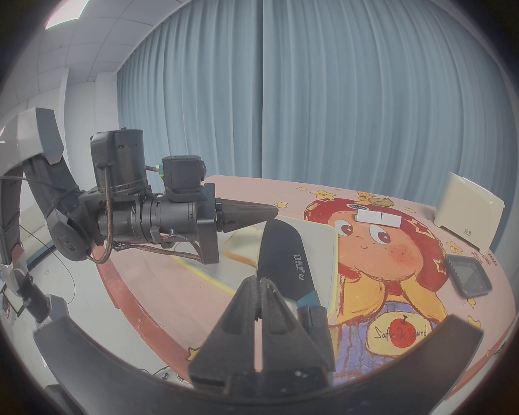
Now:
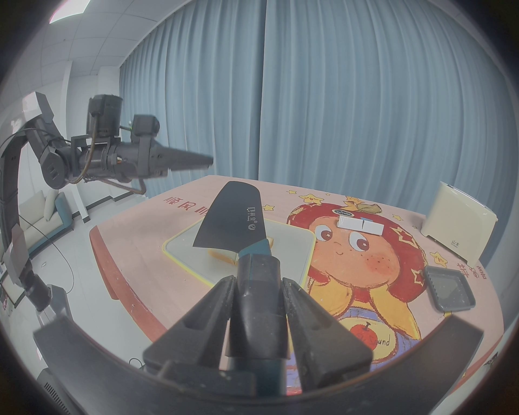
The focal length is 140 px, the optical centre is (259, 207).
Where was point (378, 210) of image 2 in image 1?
[390, 203]
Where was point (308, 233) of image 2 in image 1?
[329, 228]
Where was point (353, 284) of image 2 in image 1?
[384, 278]
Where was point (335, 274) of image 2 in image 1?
[364, 269]
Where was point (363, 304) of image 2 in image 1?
[397, 297]
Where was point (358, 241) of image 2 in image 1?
[379, 234]
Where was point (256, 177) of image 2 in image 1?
[260, 176]
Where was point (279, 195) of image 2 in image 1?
[290, 192]
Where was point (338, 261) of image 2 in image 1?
[364, 256]
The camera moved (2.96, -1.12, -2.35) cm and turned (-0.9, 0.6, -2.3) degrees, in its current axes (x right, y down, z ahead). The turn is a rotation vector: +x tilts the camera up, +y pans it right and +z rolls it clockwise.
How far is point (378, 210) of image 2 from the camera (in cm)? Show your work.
In image 1: (390, 203)
Lens distortion: too large to triangulate
Estimated depth ≈ 39.1 cm
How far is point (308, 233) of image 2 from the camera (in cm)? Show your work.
In image 1: (329, 228)
Lens distortion: too large to triangulate
Estimated depth ≈ 28.5 cm
